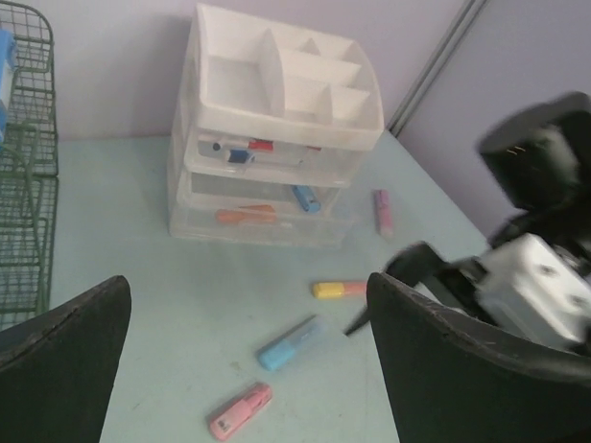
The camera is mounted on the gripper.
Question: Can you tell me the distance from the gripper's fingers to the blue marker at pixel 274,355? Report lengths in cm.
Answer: 38.1 cm

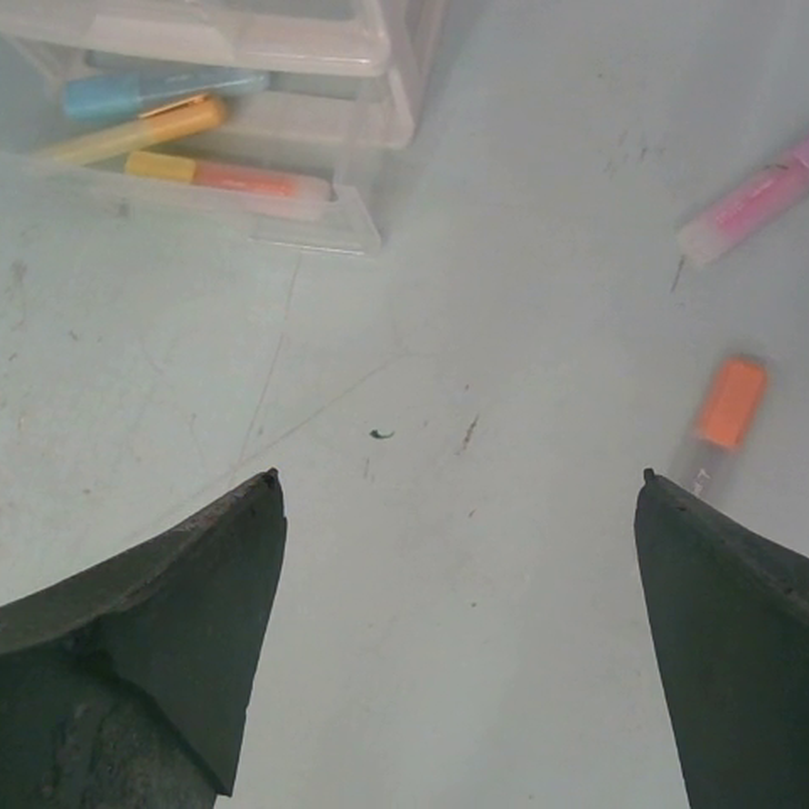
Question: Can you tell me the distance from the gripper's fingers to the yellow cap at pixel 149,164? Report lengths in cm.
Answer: 33.9 cm

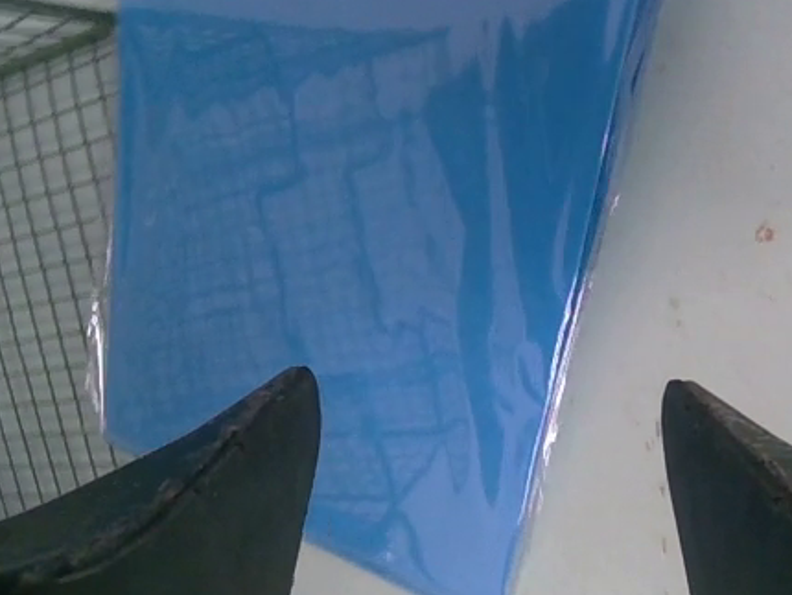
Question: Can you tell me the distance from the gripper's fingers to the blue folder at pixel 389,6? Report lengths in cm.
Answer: 10.8 cm

